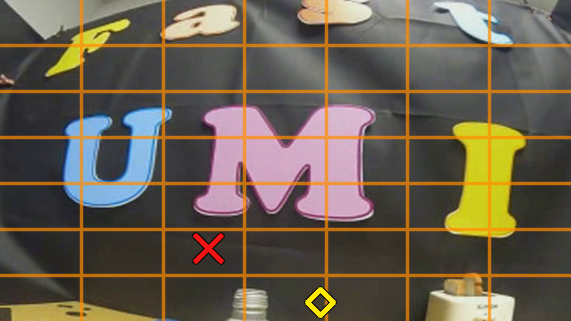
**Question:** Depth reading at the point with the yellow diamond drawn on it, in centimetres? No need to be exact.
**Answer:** 62 cm.

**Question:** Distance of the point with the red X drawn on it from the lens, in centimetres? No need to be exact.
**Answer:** 66 cm.

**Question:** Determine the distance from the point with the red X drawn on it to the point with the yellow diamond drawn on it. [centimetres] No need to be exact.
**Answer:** 27 cm.

